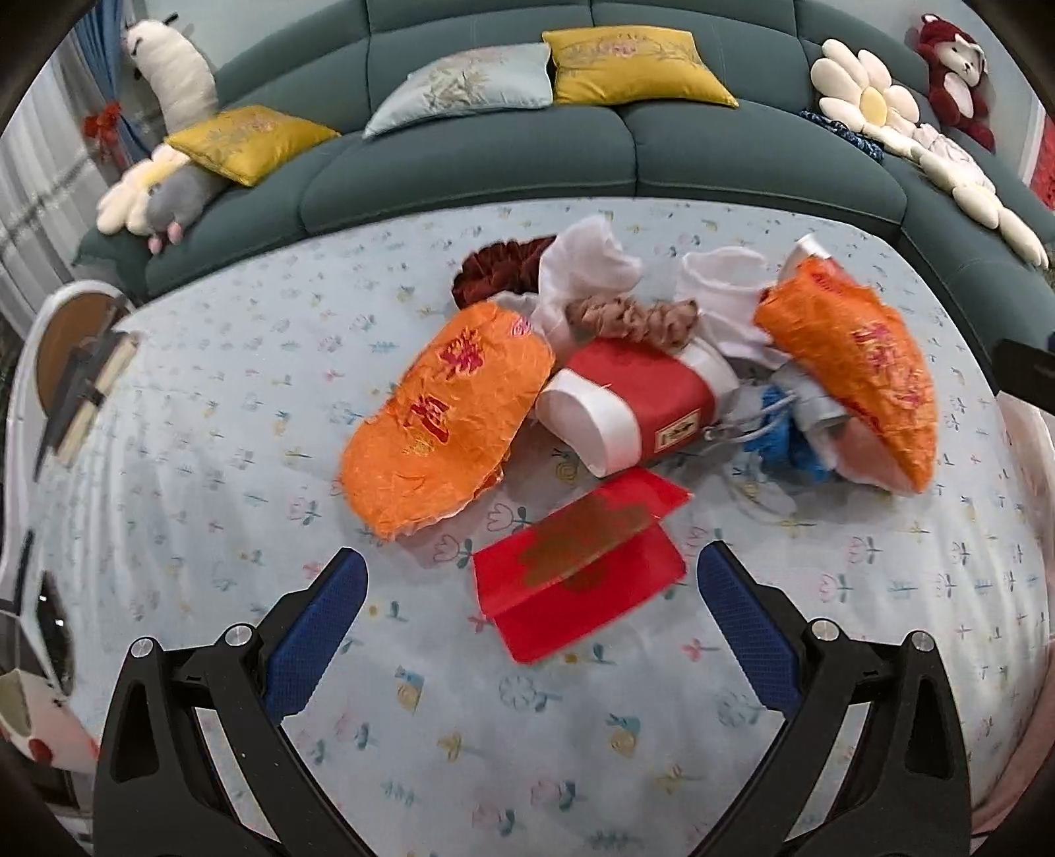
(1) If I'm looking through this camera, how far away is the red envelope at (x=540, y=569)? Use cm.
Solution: 14.6 cm.
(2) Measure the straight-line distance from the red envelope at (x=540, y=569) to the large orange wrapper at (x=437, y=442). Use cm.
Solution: 8.5 cm.
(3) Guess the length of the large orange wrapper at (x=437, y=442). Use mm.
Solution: 122 mm.
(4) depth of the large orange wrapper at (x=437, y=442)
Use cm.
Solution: 19.8 cm.
